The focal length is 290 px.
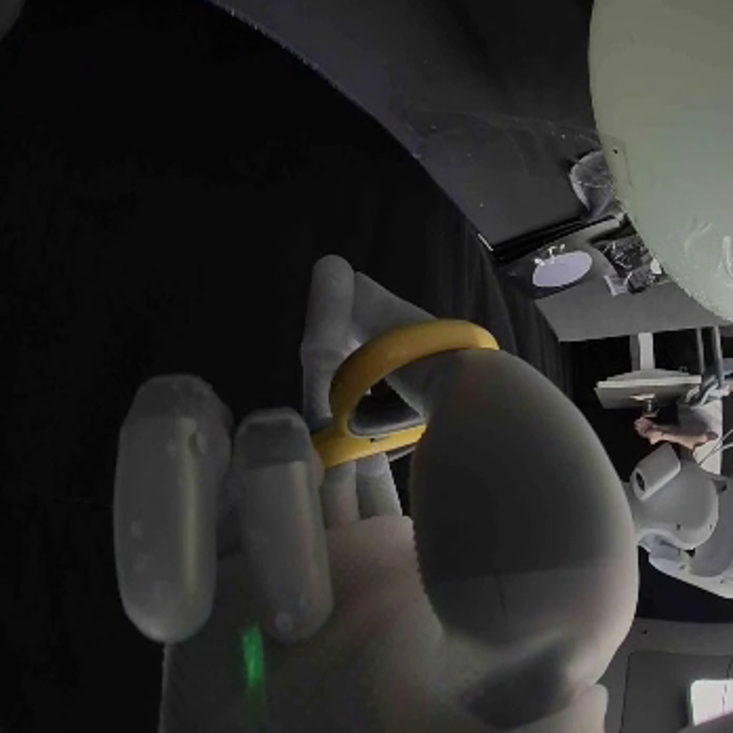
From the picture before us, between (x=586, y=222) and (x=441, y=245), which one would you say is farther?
(x=441, y=245)

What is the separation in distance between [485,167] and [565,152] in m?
0.081

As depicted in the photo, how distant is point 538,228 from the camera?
0.310 meters

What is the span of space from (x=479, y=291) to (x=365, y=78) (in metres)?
0.887

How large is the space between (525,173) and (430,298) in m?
0.513

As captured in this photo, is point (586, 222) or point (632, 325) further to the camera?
point (632, 325)

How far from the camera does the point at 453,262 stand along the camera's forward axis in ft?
2.804

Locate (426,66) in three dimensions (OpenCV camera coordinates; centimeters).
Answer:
(3.5, -16.7, 15.2)

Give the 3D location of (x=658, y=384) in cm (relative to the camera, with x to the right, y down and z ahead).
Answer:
(145.9, 5.9, 94.4)

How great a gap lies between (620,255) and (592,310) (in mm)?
211

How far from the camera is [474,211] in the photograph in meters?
0.313

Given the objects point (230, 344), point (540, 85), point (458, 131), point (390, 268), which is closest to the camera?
point (540, 85)

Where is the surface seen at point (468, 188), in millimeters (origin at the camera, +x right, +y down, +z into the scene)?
(109, -160, 279)

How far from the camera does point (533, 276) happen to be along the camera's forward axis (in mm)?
394

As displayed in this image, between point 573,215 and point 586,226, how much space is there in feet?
0.067

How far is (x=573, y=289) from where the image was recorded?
16.65 inches

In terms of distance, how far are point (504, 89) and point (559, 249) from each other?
0.236 meters

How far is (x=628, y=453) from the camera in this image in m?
1.715

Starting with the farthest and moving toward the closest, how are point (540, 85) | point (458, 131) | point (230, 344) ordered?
point (230, 344), point (458, 131), point (540, 85)

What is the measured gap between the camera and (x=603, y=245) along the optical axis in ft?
0.921

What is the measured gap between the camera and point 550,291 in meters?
0.434

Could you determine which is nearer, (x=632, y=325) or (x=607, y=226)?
(x=607, y=226)

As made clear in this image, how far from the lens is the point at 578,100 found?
0.143 m
